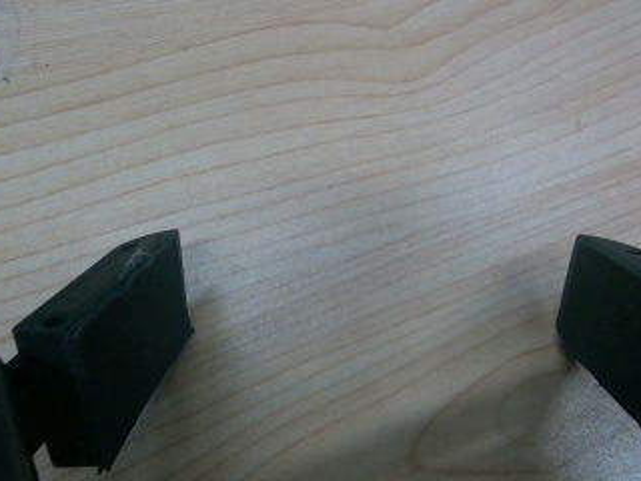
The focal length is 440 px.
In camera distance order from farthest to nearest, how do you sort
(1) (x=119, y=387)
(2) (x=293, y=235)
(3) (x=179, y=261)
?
(2) (x=293, y=235) > (3) (x=179, y=261) > (1) (x=119, y=387)

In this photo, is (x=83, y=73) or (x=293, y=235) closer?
(x=293, y=235)

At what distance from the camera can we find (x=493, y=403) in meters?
0.091

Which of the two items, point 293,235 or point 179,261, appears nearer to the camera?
point 179,261

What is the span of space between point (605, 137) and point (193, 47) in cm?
12.8

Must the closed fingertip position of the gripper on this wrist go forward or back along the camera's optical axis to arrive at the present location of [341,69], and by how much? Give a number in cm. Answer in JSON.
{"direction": "forward", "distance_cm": 2.1}

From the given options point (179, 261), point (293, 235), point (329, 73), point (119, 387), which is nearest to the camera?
point (119, 387)

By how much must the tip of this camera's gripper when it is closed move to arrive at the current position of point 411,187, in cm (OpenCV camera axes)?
(1.1, -2.2, 0.2)

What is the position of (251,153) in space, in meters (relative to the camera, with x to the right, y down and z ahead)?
(-0.019, -0.024, 0.121)

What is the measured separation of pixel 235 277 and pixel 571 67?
12.1 cm

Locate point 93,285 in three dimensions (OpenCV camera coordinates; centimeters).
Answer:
(-3.4, 0.7, 6.6)

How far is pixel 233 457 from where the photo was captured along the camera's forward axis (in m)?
0.088

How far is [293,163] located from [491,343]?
0.222 ft

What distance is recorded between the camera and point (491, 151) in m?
0.119

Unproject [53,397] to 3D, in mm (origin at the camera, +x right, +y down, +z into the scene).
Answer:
(-35, 20, 57)

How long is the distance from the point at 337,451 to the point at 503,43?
13.0cm

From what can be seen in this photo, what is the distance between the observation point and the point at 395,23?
0.470ft

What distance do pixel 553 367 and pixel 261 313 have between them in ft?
0.218

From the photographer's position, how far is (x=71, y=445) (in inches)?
2.34

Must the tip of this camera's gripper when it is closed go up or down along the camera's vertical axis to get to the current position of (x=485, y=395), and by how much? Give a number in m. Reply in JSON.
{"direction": "down", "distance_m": 0.026}

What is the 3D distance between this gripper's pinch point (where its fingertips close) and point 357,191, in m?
0.021

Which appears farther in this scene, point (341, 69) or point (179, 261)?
point (341, 69)

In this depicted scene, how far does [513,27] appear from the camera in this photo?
0.141 m

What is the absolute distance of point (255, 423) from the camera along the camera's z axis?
9.1 cm

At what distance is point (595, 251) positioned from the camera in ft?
0.249

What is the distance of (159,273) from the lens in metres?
0.078

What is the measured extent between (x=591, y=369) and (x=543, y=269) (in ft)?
0.096
